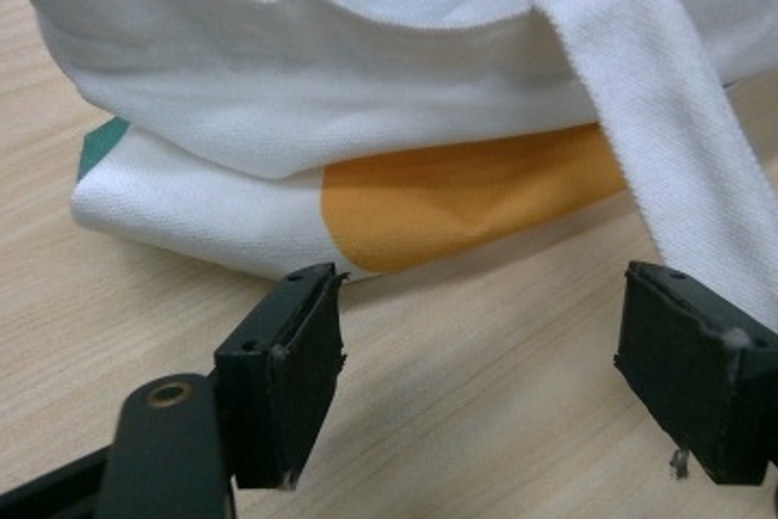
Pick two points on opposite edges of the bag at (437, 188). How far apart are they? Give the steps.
Actual span ≈ 15.3 cm
Endpoints: (76, 188), (768, 188)
Span in the image = 768 - 76 = 692 px
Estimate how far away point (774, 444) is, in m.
0.07
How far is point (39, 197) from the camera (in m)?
0.15
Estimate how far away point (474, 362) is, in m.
0.13
